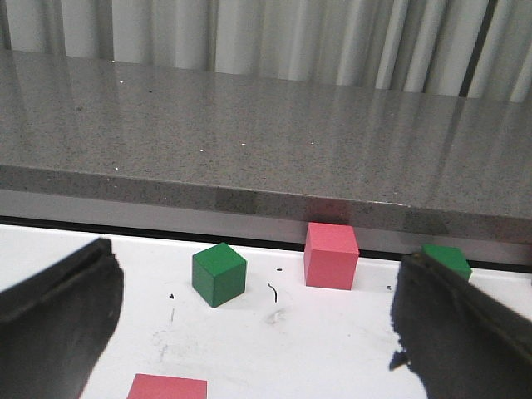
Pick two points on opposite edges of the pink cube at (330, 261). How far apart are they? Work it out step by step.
True size ≈ 8.0 cm
Edge pixels: (328, 287), (334, 225)
Size in pixels = √((334 - 328)² + (287 - 225)²) = 62 px
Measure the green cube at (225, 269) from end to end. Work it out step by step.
True size ≈ 7.5 cm
Edge pixels: (193, 287), (245, 259)
Size in pixels = √((245 - 193)² + (287 - 259)²) = 59 px
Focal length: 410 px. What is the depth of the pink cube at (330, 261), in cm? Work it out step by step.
Depth = focal length · true size / size in pixels = 410 · 8.0 / 62 = 52.9 cm
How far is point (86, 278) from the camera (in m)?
0.083
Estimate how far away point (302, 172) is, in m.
0.609
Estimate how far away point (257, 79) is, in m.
1.066
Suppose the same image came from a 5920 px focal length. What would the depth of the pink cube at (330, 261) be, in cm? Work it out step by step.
Depth = focal length · true size / size in pixels = 5920 · 8.0 / 62 = 763.9 cm
